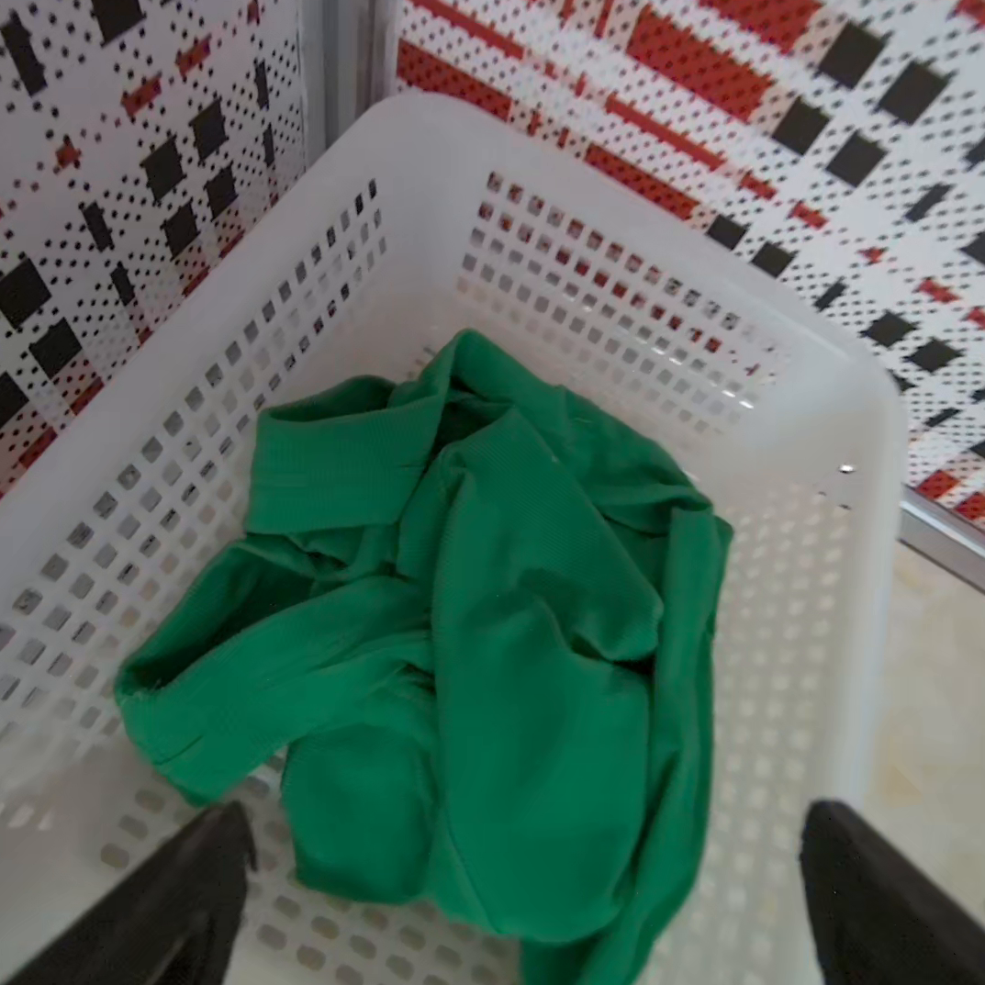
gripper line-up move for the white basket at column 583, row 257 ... Right: 3.4 cm, up: 4.7 cm
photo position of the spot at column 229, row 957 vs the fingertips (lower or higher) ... Lower
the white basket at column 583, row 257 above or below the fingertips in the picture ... Above
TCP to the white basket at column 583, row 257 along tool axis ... 24.6 cm
